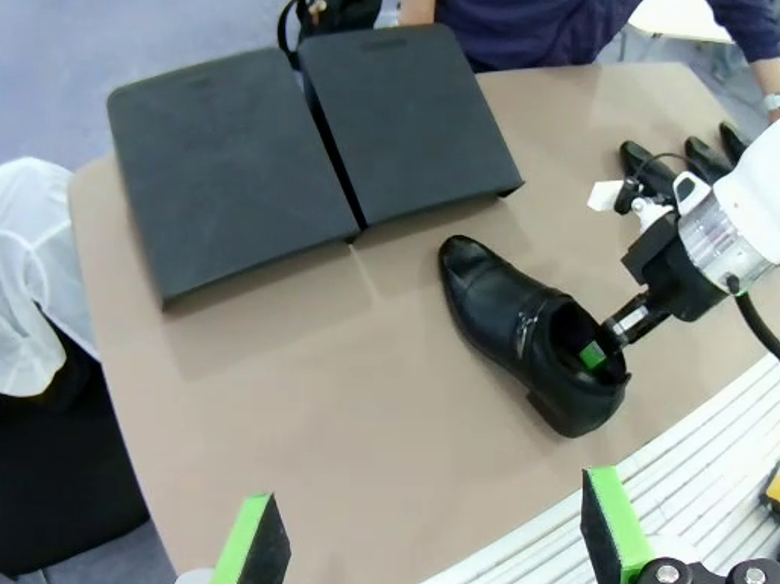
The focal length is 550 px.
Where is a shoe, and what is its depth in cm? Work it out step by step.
Position in the image: (518, 320)
Endpoints: (495, 360), (564, 294)
Apparent size = √((564 - 495)² + (360 - 294)²) = 95 px
Physical size ≈ 9.8 cm
Depth = focal length × physical size / apparent size = 550 × 9.8 / 95 = 56.7 cm
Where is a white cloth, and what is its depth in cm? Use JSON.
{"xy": [5, 241], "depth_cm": 69.4}
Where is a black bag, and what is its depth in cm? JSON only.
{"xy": [342, 2], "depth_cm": 157.7}
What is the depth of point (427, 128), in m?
0.611
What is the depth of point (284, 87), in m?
0.553
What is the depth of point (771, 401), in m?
0.885
